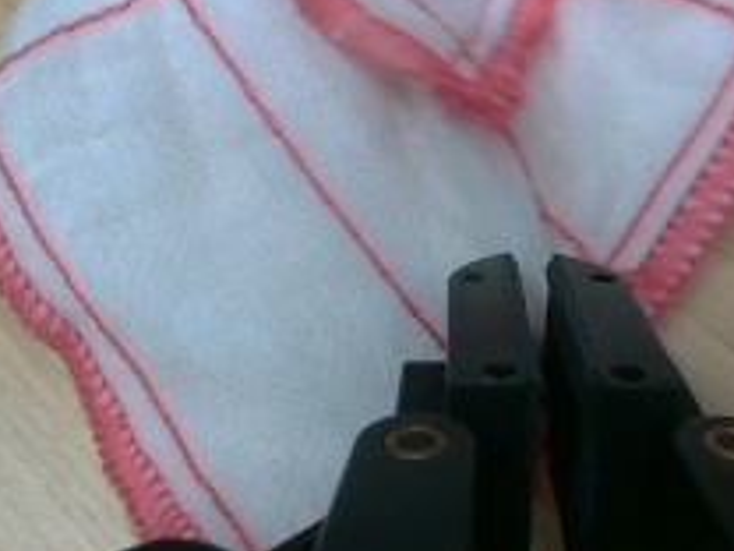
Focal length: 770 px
I'd like to know which is nearer the camera: the cloth at column 291, row 132 or point column 566, row 330. Reply in plain English. When the cloth at column 291, row 132 and point column 566, row 330 are compared by distance to the camera, the closer is point column 566, row 330.
is point column 337, row 196 further away than 25 cm from cam no
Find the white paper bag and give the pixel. I can't spot any white paper bag.
